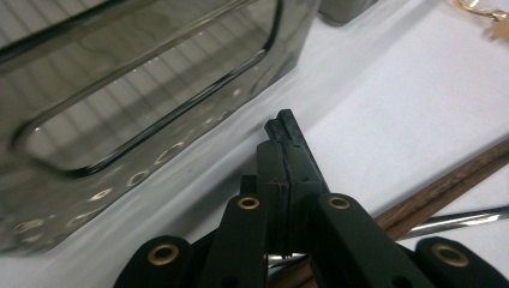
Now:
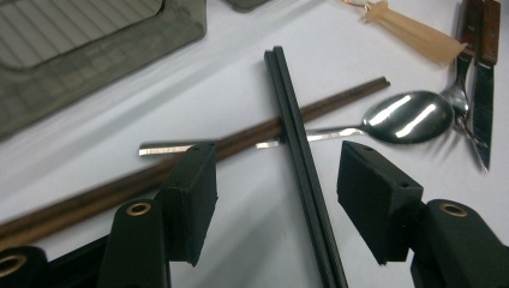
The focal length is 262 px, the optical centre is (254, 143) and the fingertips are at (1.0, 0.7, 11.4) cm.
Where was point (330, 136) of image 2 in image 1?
[479, 222]
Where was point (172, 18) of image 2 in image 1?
[274, 57]
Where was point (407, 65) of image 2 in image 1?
out of view
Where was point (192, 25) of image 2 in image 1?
[287, 59]
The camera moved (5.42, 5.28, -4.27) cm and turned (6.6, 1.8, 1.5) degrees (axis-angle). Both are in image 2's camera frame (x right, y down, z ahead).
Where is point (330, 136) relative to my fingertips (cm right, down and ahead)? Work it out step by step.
In image 1: (479, 222)
Lens distortion: small
Corrected for the turn = (479, 222) rotated by (-6.6, -1.8, -1.5) degrees = (476, 248)
Shift in x = 476 - 330 = 146 px
Pixels from centre = 476 - 254 = 222 px
Depth = (focal length * move right - pixels from centre * move ahead) / shift = (262 * 5.42 - 222 * (-4.27)) / 146 = (1420.04 - (-947.94)) / 146 = 2367.98 / 146 = 16.2 cm
Right of the camera = (x - centre x) * depth / focal length = (330 - 254) * 16.2 / 262 = 4.7 cm
Down from the camera = (y - centre y) * depth / focal length = (136 - 143) * 16.2 / 262 = -0.4 cm
Offset = (right, down, depth) - fingertips = (4.7, -0.4, 16.2) - (1.0, 0.7, 11.4) = (3.7, -1.1, 4.8) cm
If I closed now, would that point be between the fingertips? no
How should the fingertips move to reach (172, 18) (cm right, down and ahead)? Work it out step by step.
In image 1: (274, 57)
Lens distortion: small
Corrected for the turn = (274, 57) rotated by (-6.6, -1.8, -1.5) degrees = (263, 89)
Shift in x = 263 - 172 = 91 px
Pixels from centre = 263 - 254 = 9 px
Depth = (focal length * move right - pixels from centre * move ahead) / shift = (262 * 5.42 - 9 * (-4.27)) / 91 = (1420.04 - (-38.43)) / 91 = 1458.47 / 91 = 16.0 cm
Right of the camera = (x - centre x) * depth / focal length = (172 - 254) * 16.0 / 262 = -5.0 cm
Down from the camera = (y - centre y) * depth / focal length = (18 - 143) * 16.0 / 262 = -7.6 cm
Offset = (right, down, depth) - fingertips = (-5.0, -7.6, 16.0) - (1.0, 0.7, 11.4) = (-6.0, -8.3, 4.6) cm
If I closed now, would that point be between the fingertips? no
